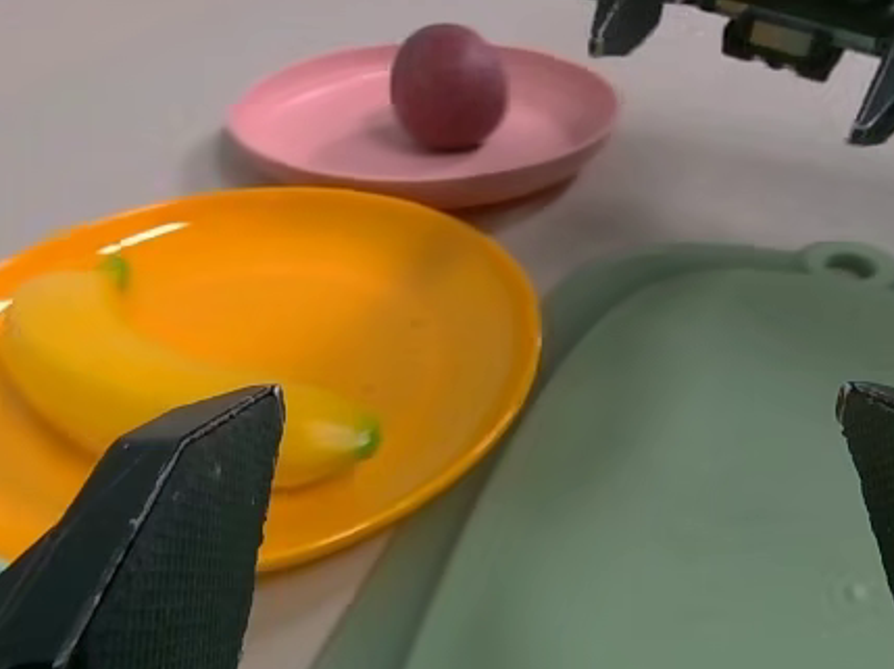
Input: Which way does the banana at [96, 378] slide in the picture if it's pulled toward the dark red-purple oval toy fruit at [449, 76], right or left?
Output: right
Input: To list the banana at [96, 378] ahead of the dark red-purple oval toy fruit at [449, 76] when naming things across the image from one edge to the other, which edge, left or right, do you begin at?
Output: left
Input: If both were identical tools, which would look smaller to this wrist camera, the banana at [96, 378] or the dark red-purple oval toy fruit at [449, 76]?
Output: the dark red-purple oval toy fruit
